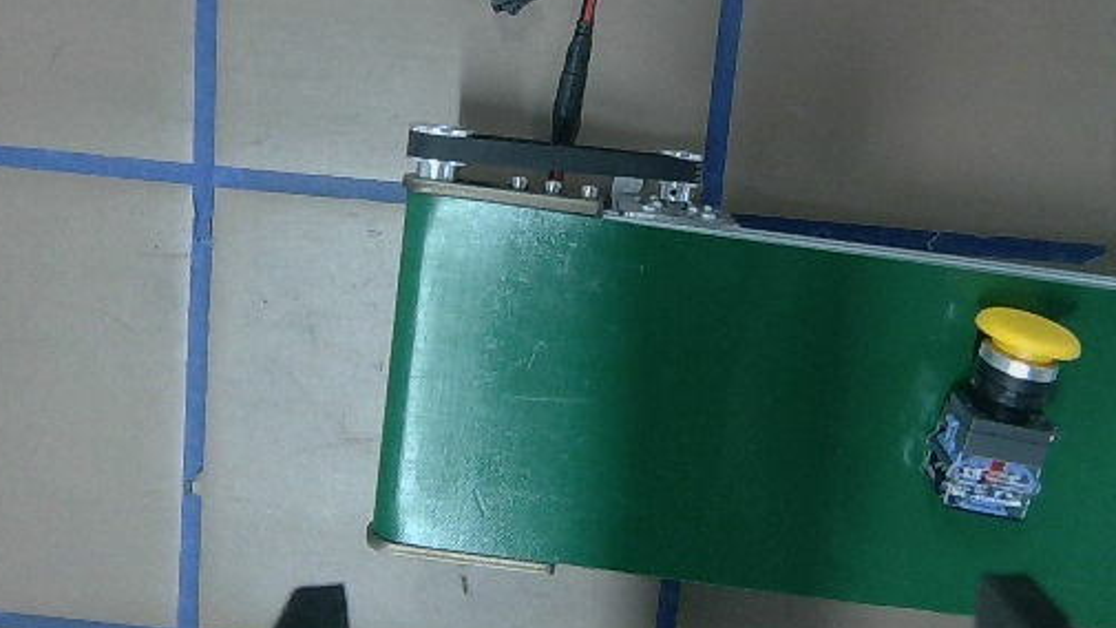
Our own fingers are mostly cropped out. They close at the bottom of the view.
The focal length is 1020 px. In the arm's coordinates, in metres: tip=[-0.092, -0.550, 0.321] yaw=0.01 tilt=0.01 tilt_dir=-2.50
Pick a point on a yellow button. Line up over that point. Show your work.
Yellow button: at (1022, 335)
Spot straight below the gripper: (615, 301)
Gap right in the image ≈ 0.155 m
Gap up in the image ≈ -0.012 m
Image right, in the arm's axes = (cos(yaw), sin(yaw)) = (cos(0.01), sin(0.01)) = (1.000, 0.010)
Image up, in the arm's axes = (-sin(yaw), cos(yaw)) = (-0.010, 1.000)
Move = gap right * image right + gap up * image up = 0.155 * (1.000, 0.010) + (-0.012) * (-0.010, 1.000) = (0.155, -0.010) m
Goal = tip + move = (-0.092, -0.550) + (0.155, -0.010) = (0.063, -0.560) m
Distance to move = sqrt(0.155^2 + (-0.010)^2) = 0.155 m
Lined up to begin with (within 0.02 m)? 0.155 >= 0.02, so no
